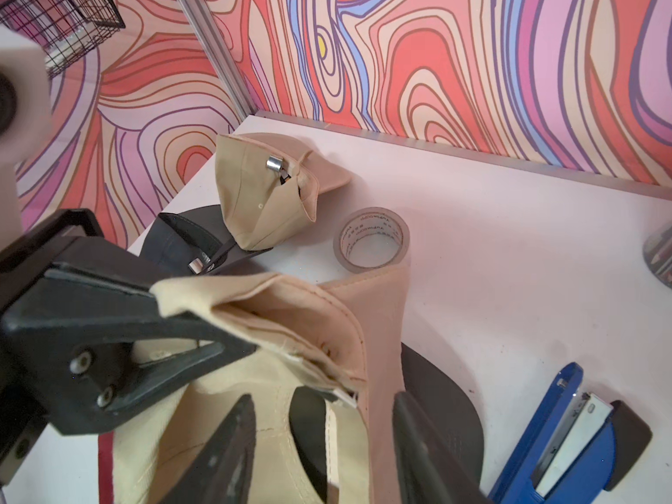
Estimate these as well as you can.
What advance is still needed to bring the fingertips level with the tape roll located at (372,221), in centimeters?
The along-axis distance from the fingertips to the tape roll located at (372,221) works out to 31.9 centimeters.
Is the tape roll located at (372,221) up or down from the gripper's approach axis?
To aim directly at the tape roll located at (372,221), the end effector must shift, in its own frame, down.
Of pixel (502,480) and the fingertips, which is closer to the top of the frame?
The fingertips are closer to the top edge than pixel (502,480).
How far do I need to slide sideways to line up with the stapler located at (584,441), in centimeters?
Measured sideways from the fingers, the position of the stapler located at (584,441) is 21.2 centimeters right.
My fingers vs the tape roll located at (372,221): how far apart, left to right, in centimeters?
The lateral offset of the tape roll located at (372,221) from the gripper fingertips is 5.9 centimeters right.
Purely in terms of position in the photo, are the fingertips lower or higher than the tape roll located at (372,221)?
In the photo, the fingertips appear lower than the tape roll located at (372,221).
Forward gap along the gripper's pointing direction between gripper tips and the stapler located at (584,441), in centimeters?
To be level with the stapler located at (584,441), the gripper must still advance 8.7 centimeters.
